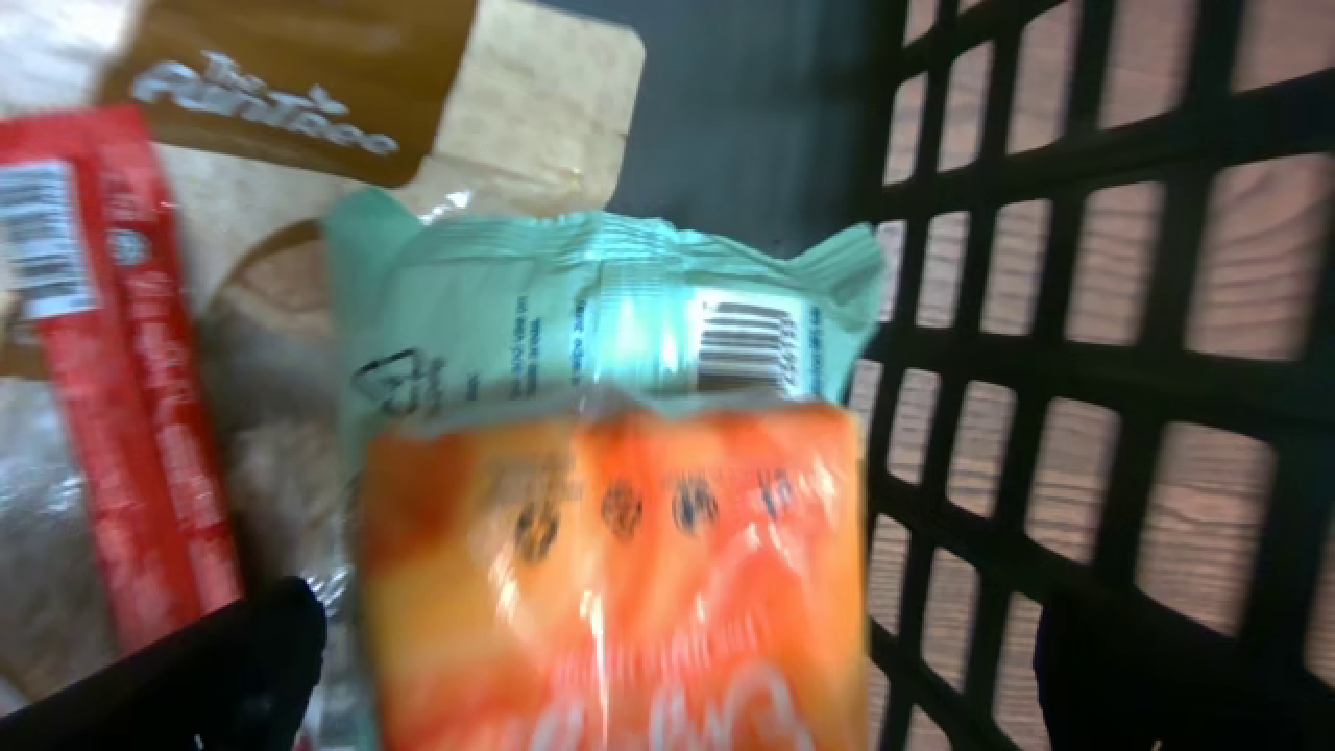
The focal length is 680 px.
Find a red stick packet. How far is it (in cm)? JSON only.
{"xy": [86, 207], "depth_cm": 14.2}
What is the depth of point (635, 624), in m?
0.07
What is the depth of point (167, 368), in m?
0.15
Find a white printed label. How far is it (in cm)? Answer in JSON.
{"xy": [747, 324], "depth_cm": 9.9}
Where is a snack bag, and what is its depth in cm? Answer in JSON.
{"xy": [610, 574], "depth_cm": 6.8}
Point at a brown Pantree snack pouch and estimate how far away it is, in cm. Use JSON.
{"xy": [284, 82], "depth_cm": 15.4}
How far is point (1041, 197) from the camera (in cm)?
12.9
